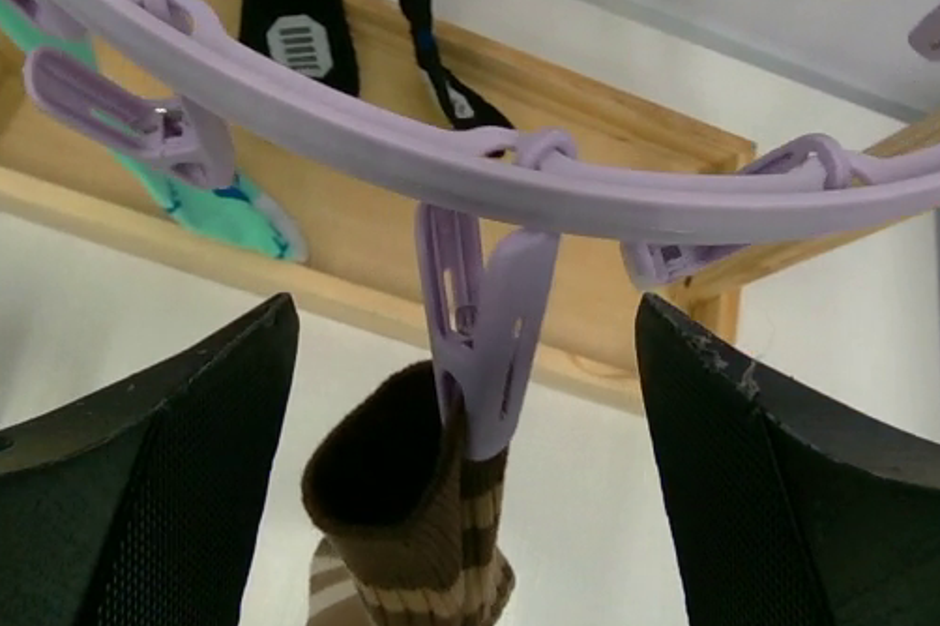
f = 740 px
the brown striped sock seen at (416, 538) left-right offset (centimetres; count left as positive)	1.1
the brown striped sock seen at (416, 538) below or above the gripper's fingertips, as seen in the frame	below
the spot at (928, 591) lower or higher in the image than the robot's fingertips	lower
